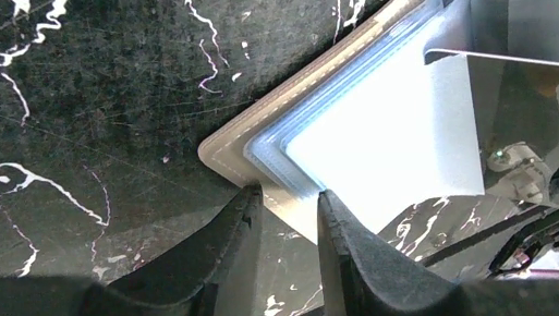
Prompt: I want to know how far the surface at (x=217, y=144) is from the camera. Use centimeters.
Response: 12.4 cm

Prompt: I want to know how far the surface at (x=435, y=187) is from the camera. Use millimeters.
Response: 186 mm

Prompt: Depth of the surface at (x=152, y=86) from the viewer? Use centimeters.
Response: 10.4 cm

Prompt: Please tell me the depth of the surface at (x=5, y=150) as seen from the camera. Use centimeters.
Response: 9.9 cm

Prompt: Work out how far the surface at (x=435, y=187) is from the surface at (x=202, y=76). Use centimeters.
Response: 11.5 cm

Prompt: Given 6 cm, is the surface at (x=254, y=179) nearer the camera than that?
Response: no

